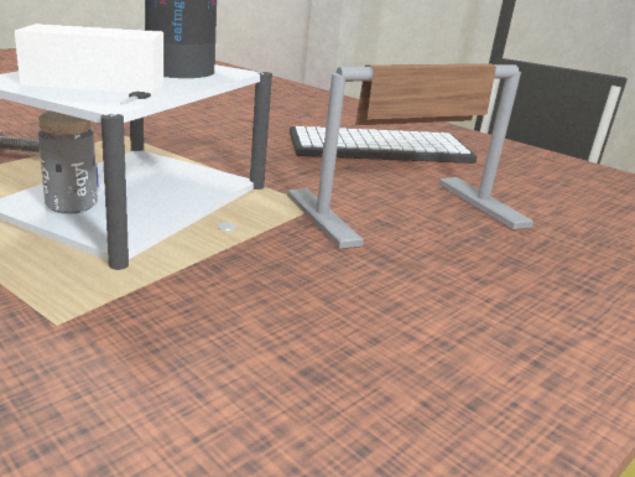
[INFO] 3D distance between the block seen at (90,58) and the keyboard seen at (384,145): 0.55m
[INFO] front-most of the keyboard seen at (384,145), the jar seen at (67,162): the jar
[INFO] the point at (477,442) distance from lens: 0.45m
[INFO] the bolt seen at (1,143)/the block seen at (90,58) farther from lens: the bolt
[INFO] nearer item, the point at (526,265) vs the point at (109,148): the point at (109,148)
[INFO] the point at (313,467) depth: 0.41m
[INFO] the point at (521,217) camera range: 0.82m
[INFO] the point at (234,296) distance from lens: 0.59m
